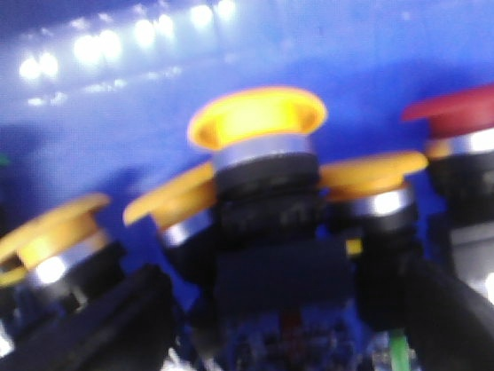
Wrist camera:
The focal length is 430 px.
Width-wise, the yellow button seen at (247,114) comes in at 1.2 cm.
